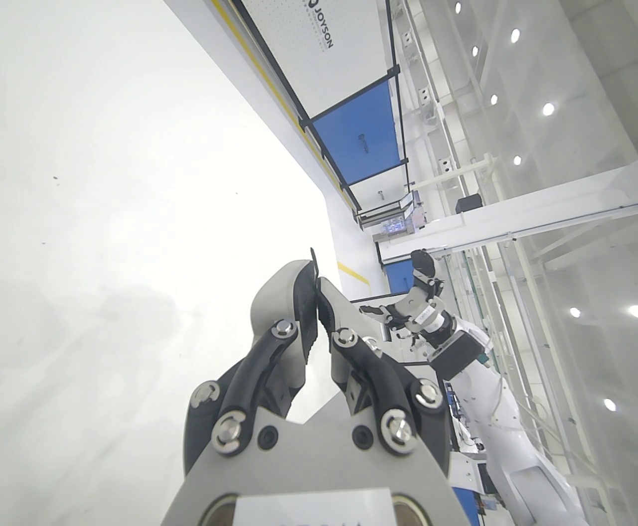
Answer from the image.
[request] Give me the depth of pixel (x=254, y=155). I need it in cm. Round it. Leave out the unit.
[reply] 41
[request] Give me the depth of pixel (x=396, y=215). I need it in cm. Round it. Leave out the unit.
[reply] 411
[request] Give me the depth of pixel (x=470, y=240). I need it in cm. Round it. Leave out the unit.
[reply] 415
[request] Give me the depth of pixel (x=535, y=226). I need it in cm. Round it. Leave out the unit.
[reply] 353
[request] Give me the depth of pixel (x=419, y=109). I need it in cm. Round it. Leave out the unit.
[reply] 463
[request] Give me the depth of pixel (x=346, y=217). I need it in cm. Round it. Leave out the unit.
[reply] 364
